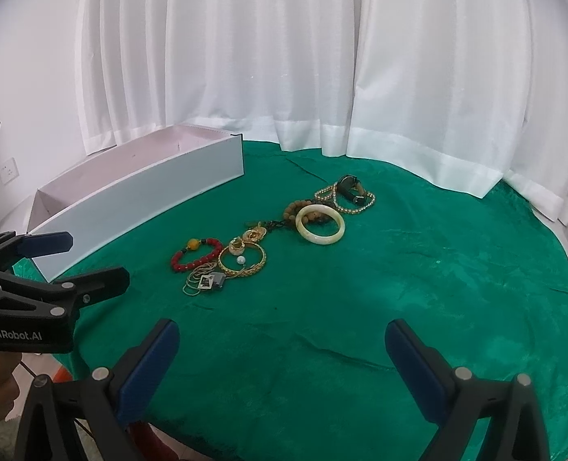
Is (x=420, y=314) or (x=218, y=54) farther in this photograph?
(x=218, y=54)

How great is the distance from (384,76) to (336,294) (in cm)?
56.6

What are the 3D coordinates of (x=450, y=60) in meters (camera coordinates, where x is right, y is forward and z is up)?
(0.398, 0.406, 0.421)

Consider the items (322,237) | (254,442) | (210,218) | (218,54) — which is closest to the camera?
(254,442)

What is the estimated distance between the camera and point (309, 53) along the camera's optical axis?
0.569 meters

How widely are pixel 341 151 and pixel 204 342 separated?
1.981 ft

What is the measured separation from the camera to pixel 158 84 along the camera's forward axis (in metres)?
0.647

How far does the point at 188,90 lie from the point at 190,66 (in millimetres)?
86

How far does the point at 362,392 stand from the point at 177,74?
0.907 m

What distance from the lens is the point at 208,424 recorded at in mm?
177

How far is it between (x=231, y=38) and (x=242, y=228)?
614mm

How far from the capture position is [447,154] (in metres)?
0.523

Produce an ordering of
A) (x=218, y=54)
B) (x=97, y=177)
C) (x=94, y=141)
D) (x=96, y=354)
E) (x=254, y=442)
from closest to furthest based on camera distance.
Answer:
1. (x=254, y=442)
2. (x=96, y=354)
3. (x=97, y=177)
4. (x=218, y=54)
5. (x=94, y=141)

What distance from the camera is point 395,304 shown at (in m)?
0.284

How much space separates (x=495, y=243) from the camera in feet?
1.209

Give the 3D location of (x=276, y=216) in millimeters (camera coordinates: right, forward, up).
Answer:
(-13, 442, 25)

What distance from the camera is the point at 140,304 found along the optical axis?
28.6 cm

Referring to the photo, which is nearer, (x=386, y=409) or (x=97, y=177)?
(x=386, y=409)

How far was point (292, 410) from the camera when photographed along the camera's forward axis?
0.629 feet

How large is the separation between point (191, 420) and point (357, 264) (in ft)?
0.929

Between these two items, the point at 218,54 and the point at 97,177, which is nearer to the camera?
the point at 97,177

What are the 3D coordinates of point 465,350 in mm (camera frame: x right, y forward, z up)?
(217, 219, -138)

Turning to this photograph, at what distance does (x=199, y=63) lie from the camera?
66.0 centimetres
